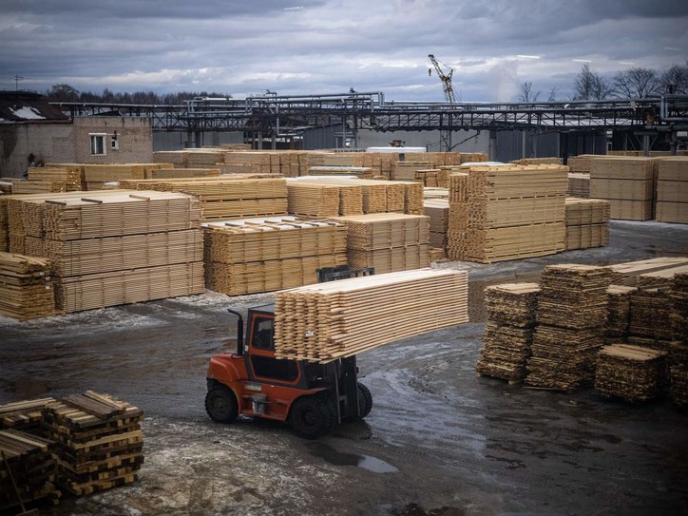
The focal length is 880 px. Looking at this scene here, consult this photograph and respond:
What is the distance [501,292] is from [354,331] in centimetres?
468

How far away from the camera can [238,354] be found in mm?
12953

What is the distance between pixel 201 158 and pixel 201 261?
67.2 ft

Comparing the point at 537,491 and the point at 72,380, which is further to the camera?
the point at 72,380

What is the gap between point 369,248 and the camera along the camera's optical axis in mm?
24524

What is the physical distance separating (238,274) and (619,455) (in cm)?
1318

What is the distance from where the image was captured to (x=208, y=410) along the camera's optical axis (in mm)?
13144

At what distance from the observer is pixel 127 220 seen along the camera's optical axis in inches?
857

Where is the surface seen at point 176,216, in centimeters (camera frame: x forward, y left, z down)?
(2260, 434, -108)

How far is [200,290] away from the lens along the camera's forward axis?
2324 centimetres

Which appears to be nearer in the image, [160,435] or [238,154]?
[160,435]

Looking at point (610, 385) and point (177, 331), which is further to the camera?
point (177, 331)

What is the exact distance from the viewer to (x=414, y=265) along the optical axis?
1013 inches

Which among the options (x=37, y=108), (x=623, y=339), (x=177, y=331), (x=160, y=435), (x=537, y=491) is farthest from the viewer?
(x=37, y=108)

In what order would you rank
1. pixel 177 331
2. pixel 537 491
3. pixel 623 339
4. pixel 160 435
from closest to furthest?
pixel 537 491 → pixel 160 435 → pixel 623 339 → pixel 177 331

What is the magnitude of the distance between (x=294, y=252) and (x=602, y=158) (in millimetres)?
20478

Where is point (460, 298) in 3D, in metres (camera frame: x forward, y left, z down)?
(13.46, -1.79, 0.63)

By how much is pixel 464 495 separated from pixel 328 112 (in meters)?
42.2

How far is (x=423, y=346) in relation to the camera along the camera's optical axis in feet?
59.3

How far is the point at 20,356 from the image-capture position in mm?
17294

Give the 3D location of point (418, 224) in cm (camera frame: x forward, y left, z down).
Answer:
(2566, -218, -97)

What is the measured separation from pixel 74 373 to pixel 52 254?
19.1 feet

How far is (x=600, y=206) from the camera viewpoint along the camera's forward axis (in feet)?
104
